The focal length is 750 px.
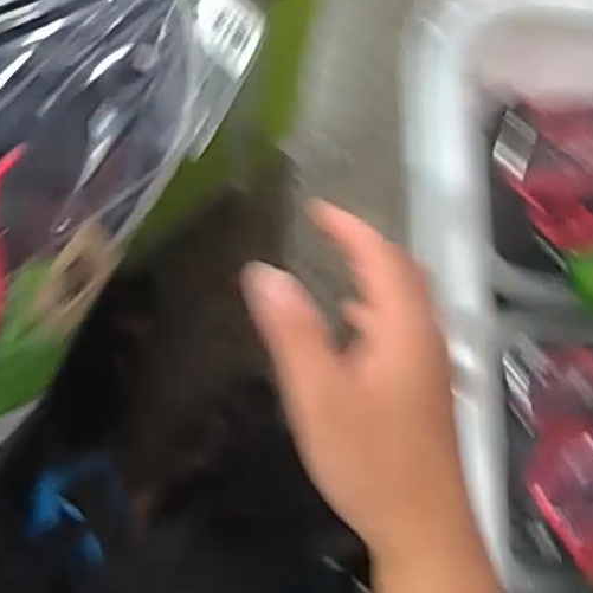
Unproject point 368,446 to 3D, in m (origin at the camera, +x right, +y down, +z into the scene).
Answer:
(0.027, 0.056, 0.314)

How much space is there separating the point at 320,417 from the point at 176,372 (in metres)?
0.797

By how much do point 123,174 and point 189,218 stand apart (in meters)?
0.817

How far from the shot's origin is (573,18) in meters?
0.603

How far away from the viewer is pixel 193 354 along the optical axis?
111.1 centimetres

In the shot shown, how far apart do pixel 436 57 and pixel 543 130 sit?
12.9 cm

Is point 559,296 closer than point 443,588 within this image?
No

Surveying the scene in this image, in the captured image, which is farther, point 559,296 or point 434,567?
point 559,296

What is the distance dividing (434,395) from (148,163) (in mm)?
162

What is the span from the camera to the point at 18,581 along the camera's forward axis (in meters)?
0.504

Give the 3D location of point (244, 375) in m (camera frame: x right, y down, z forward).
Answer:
(-0.076, 0.104, 1.099)

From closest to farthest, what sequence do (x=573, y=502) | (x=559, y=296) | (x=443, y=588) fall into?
(x=443, y=588) → (x=573, y=502) → (x=559, y=296)

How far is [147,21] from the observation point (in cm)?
34.6

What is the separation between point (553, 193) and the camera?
61.4cm

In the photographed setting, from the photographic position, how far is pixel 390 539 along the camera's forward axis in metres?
0.303

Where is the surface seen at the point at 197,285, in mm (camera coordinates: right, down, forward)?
(-151, -21, 1135)

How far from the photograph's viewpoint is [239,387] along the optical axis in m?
1.089

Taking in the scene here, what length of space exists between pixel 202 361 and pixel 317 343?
31.07 inches

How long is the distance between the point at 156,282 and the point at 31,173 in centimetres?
82.1

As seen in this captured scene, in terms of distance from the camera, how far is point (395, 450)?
312 millimetres

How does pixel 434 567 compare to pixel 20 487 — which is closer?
pixel 434 567

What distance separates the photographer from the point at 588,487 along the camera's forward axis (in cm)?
52.9

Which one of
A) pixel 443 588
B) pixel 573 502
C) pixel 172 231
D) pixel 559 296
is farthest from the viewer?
pixel 172 231
